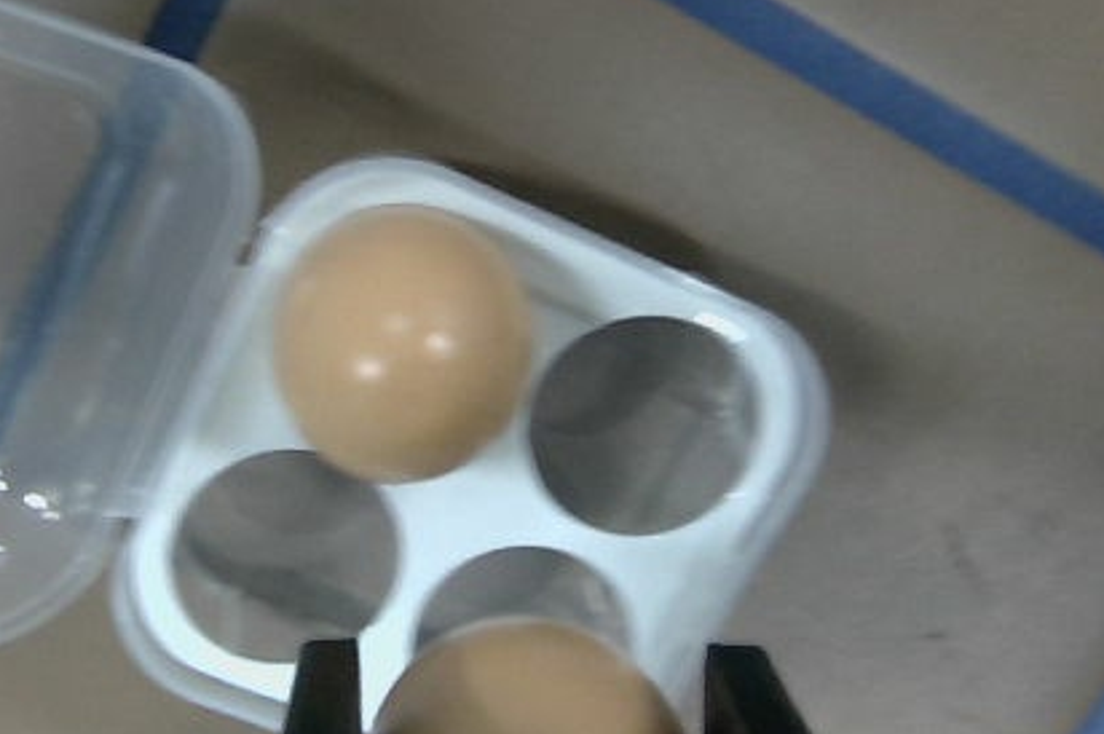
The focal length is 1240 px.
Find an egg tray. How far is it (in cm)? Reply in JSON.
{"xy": [660, 448], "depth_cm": 26.4}
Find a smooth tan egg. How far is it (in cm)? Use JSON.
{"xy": [405, 322], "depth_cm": 22.0}
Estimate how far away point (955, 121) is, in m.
0.251
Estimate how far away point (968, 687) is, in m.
0.289
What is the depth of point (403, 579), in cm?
26.6
